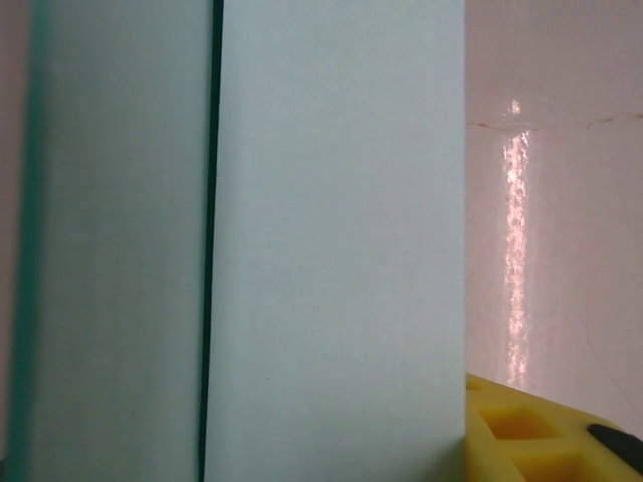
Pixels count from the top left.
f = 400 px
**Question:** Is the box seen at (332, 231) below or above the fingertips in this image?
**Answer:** In the image, the box seen at (332, 231) is above the fingertips.

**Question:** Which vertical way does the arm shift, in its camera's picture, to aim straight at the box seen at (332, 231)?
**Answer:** Move the hand up.

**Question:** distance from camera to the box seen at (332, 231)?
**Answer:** Somewhere near 0.064 m.

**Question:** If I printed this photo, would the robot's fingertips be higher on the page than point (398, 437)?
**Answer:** Yes.

